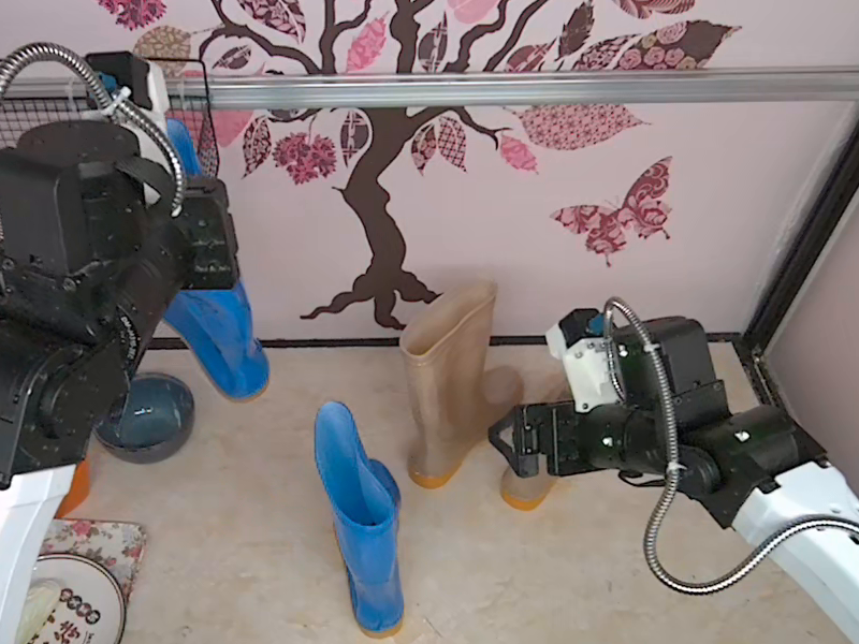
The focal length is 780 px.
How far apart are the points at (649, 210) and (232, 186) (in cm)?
59.7
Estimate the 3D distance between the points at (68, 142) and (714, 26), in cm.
83.4
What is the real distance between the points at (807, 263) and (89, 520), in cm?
106.8
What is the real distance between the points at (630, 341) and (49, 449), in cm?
42.2
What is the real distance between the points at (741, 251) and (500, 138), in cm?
43.9
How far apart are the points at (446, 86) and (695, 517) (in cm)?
64.0
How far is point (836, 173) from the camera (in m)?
1.032
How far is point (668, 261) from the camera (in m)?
1.183
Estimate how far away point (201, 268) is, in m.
0.510
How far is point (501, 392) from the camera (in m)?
1.090
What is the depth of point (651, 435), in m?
0.616
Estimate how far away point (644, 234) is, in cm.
116.2
